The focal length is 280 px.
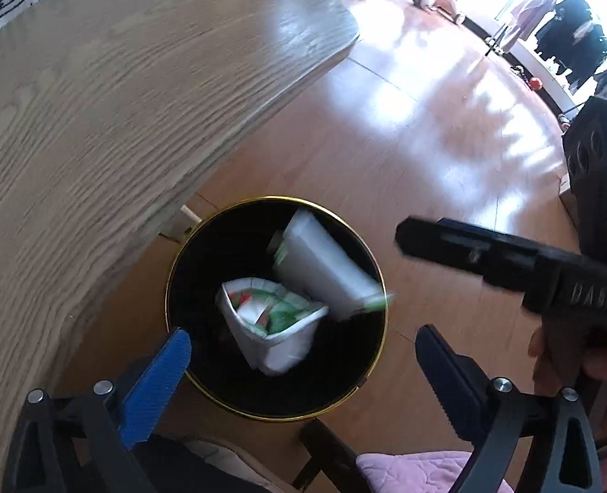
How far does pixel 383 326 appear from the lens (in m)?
0.315

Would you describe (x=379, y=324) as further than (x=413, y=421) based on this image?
No

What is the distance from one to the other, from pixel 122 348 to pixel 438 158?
3.591 ft

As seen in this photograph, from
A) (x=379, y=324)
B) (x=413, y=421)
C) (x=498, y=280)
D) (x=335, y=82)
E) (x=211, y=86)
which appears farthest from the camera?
(x=335, y=82)

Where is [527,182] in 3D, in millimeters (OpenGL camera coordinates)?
(1212, 353, -1119)

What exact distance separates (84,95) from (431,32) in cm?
236.2

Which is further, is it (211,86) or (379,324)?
(379,324)

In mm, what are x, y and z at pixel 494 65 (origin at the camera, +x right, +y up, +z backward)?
(1878, 1791, -1810)

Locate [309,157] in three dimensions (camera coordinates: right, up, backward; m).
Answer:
(0.015, 0.235, -0.717)

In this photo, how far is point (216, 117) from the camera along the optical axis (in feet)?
0.406

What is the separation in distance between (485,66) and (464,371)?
2716 mm

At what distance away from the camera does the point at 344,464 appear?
1.069ft

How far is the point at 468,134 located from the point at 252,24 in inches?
48.65

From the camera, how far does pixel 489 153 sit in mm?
1052

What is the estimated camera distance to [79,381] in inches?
15.43

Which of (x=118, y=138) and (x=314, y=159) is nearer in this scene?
(x=118, y=138)

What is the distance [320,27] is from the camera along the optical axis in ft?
0.590

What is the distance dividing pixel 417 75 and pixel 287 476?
158.2cm

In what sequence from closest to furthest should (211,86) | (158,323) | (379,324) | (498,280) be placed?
1. (498,280)
2. (211,86)
3. (379,324)
4. (158,323)

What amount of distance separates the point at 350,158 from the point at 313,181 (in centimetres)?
15.2

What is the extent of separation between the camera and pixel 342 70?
35.94 inches

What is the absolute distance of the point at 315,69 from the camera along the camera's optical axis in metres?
0.157

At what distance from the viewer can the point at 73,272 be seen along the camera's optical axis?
0.084m
